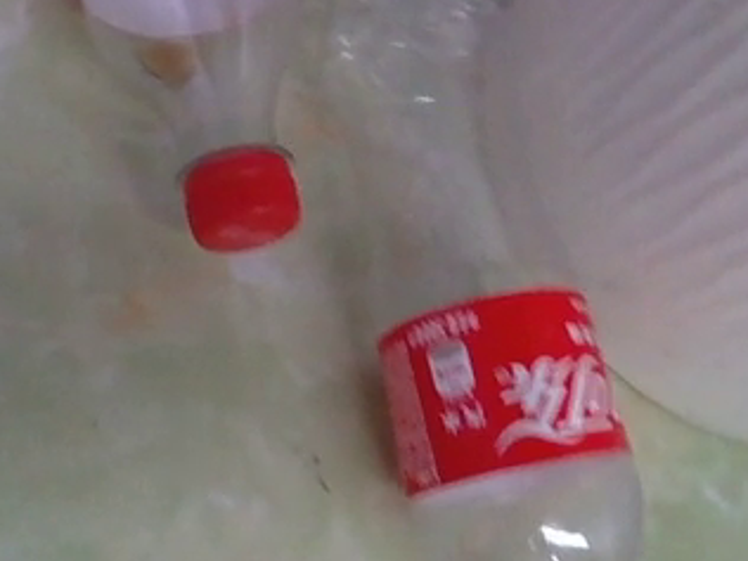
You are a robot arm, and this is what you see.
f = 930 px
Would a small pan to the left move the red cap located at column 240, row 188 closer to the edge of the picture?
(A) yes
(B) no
B
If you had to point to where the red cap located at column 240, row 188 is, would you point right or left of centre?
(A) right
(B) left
B
